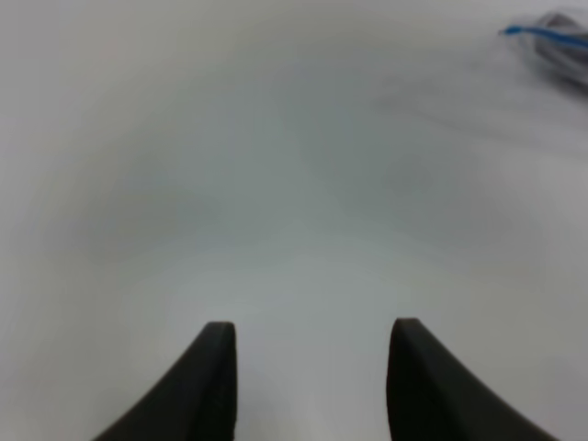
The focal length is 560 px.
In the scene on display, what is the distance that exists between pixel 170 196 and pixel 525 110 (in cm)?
34.7

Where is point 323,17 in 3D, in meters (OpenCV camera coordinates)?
(0.028, -0.232, 0.631)

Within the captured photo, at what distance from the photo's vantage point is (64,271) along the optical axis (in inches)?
17.31

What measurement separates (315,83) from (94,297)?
0.299 meters

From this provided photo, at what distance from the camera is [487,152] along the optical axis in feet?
1.683

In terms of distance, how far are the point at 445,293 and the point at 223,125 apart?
0.846 ft

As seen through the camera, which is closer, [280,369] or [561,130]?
[280,369]

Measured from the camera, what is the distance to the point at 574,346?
40.5 centimetres

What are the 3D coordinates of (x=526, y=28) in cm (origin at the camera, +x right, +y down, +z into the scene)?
(24.4, -20.9, 60.2)

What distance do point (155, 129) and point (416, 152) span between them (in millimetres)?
246

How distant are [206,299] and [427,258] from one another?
0.178 meters

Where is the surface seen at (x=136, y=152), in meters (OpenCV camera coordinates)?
(-0.149, -0.066, 0.512)

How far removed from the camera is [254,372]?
0.391 metres

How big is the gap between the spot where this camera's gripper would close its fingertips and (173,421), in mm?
47

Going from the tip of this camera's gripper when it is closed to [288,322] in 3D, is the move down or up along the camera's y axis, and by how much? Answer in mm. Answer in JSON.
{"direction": "down", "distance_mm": 43}

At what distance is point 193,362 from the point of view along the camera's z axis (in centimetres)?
10.1

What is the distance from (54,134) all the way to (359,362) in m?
0.351

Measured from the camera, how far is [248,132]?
0.527 meters

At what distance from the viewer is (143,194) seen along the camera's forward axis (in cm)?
48.5

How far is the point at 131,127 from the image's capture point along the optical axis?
53.1 cm

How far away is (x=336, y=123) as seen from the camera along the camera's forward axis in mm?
535

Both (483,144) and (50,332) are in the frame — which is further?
(483,144)

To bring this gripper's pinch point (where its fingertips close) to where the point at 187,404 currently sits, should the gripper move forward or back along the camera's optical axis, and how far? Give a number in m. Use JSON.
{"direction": "back", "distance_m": 0.037}

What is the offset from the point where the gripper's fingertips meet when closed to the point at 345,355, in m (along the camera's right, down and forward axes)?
(0.030, 0.064, 0.276)
